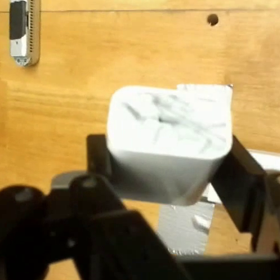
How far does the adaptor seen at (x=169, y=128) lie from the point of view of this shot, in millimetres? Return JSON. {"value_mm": 146}
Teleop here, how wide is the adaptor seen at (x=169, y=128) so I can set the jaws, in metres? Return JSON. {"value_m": 0.043}
